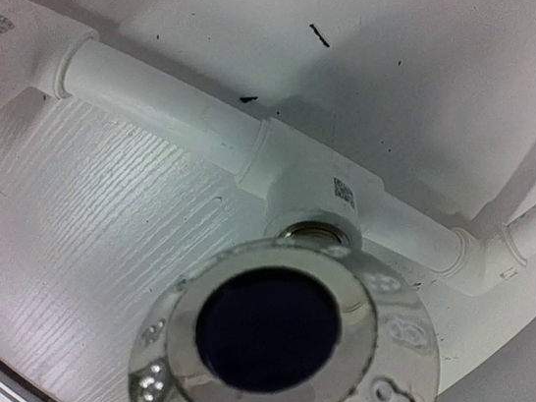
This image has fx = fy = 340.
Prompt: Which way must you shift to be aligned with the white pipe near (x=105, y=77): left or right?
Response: To bring the tool in line with the white pipe near (x=105, y=77), nudge it left.

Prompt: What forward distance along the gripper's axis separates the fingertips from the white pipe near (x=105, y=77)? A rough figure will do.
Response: The along-axis distance from the fingertips to the white pipe near (x=105, y=77) works out to 0.06m.

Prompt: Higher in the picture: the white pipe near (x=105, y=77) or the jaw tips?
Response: In the picture, the white pipe near (x=105, y=77) appears higher than the jaw tips.

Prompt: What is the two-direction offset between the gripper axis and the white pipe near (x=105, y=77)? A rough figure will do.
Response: In gripper coordinates, pointing the fingers straight at the white pipe near (x=105, y=77) calls for a shift of 0.08m left and 0.08m up.

